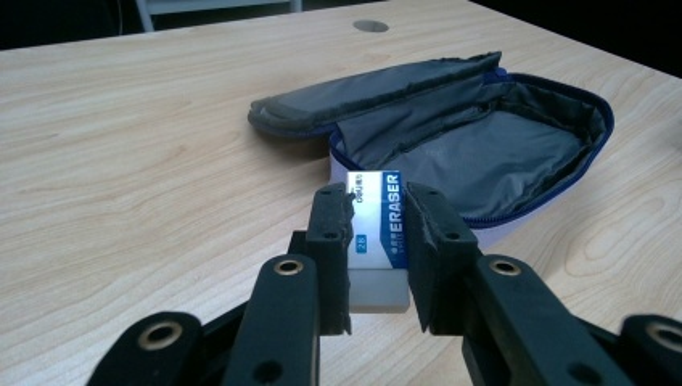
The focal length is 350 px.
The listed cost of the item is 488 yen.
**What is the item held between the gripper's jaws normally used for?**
Removing pencil marks

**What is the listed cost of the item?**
The listed cost of the item is 488 yen.

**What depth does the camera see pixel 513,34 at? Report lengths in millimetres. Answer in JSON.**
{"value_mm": 499}

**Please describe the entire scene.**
A gripper with two black jaws grasps an eraser in a blue and white sleeve above a light wood-grain surface. Behind it lies an unzipped pouch with a grey lining and dark blue edging, its flap folded open. The background beyond the table is mostly dark.

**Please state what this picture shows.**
A black gripper holds a blue and white eraser in front of an open, fabric-lined pouch on a light wood-grain table.

